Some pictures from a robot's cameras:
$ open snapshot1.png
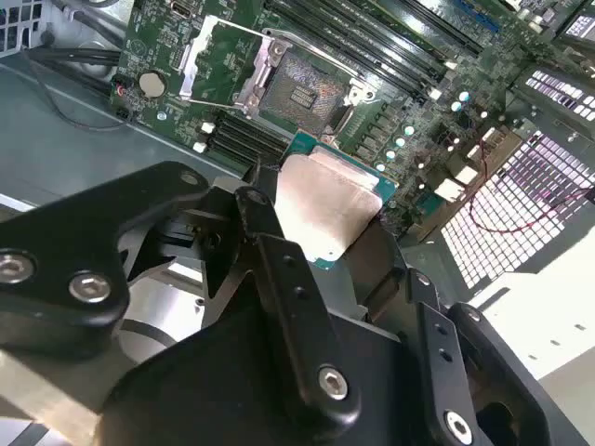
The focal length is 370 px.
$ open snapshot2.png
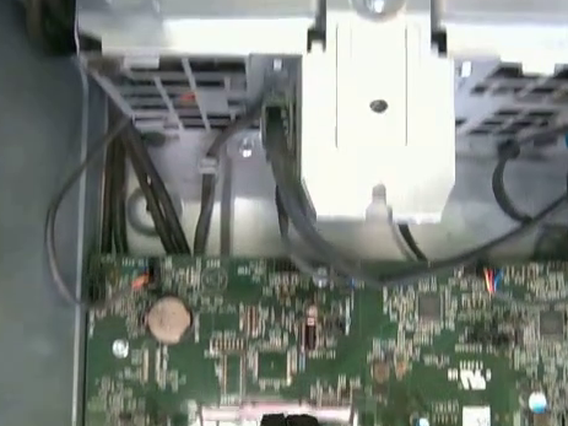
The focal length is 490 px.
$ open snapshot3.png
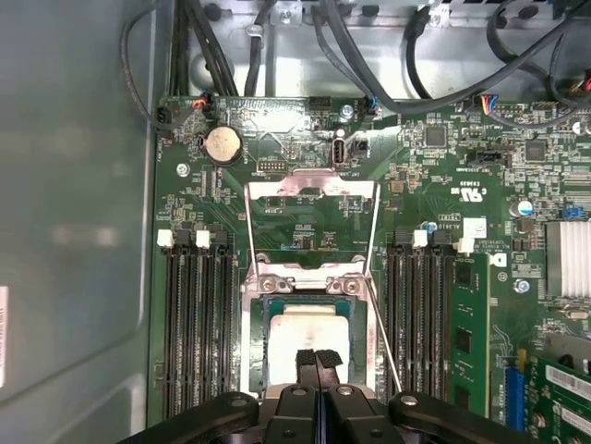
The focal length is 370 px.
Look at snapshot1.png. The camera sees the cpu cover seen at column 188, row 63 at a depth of 24.6 cm.
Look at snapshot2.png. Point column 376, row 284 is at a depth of 21.4 cm.
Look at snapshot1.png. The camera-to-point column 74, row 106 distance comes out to 29.7 cm.
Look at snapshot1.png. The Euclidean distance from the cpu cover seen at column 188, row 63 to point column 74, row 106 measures 12.0 cm.
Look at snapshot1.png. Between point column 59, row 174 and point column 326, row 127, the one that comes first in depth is point column 59, row 174.
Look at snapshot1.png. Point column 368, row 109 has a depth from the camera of 31.0 cm.
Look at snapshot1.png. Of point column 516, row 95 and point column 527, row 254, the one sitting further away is point column 516, row 95.
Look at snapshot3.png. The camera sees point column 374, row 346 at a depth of 20.4 cm.
